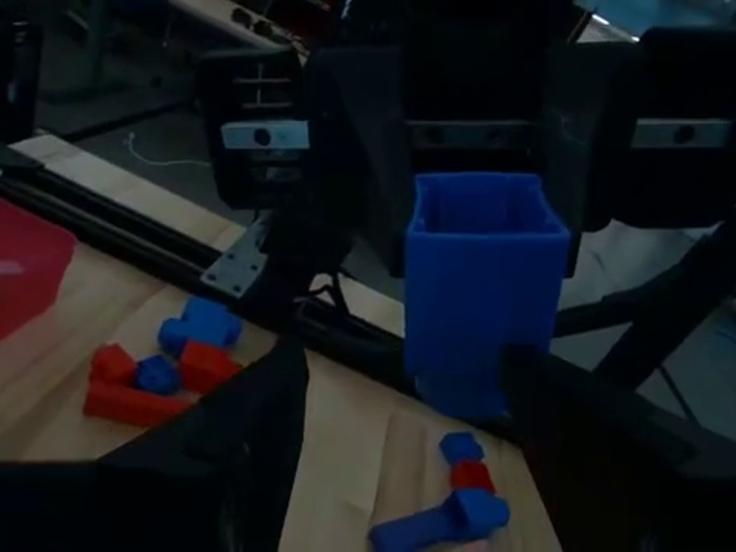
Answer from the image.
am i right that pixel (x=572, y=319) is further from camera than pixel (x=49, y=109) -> no
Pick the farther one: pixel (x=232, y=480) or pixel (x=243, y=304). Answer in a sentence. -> Seen from the camera, of pixel (x=232, y=480) and pixel (x=243, y=304) the further one is pixel (x=243, y=304).
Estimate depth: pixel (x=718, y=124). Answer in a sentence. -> The camera is separated from pixel (x=718, y=124) by 15.6 cm.
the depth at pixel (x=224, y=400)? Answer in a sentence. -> In this image, the depth of pixel (x=224, y=400) is roughly 7.4 cm.
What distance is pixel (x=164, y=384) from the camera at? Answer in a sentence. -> From the viewpoint of this photo, pixel (x=164, y=384) is 41.1 cm away.
